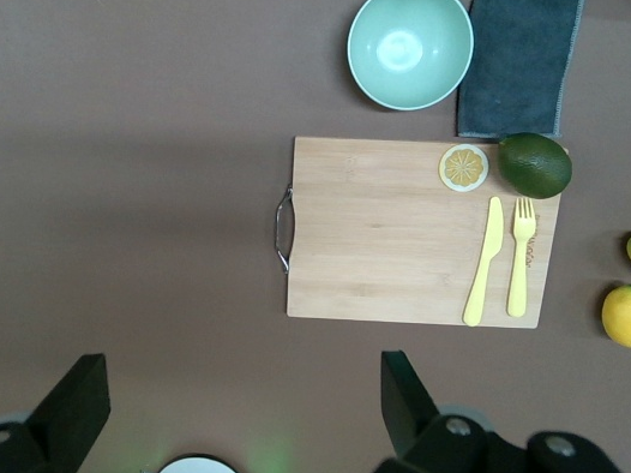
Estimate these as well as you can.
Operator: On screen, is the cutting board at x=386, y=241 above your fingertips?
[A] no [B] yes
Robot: B
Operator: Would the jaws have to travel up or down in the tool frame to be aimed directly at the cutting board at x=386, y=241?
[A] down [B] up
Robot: A
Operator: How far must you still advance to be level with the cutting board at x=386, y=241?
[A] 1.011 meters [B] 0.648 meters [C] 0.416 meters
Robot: C
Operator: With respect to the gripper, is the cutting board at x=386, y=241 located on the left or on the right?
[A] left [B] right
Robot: B
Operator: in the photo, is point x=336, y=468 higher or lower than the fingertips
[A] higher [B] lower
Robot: B
